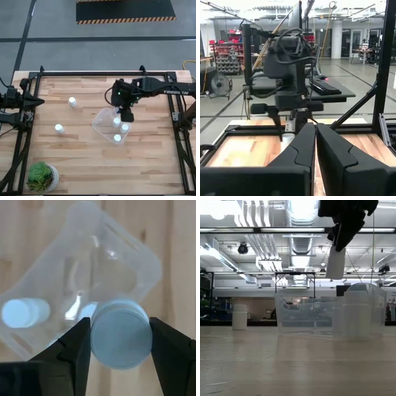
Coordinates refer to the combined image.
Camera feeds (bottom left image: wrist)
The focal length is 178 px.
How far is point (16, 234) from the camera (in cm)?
29.5
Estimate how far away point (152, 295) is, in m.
0.291
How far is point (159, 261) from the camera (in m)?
0.293
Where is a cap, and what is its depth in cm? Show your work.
Pixel: (119, 316)
Endpoints: (121, 299), (121, 369)
Size in pixels = 369 − 299 = 70 px
Real size ≈ 3.9 cm
Depth = focal length × real size ÷ size in pixels = 178 × 3.9 ÷ 70 = 9.9 cm
